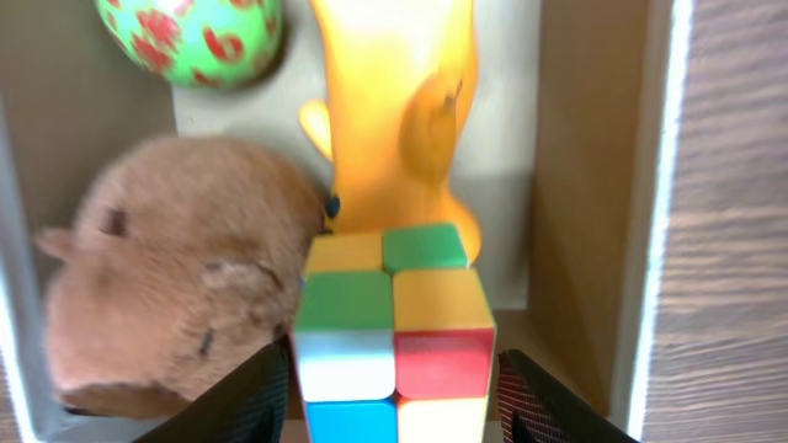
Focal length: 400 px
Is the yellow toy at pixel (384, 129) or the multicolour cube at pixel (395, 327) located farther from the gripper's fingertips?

the yellow toy

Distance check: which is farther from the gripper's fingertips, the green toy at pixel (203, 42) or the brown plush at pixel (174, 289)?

the green toy

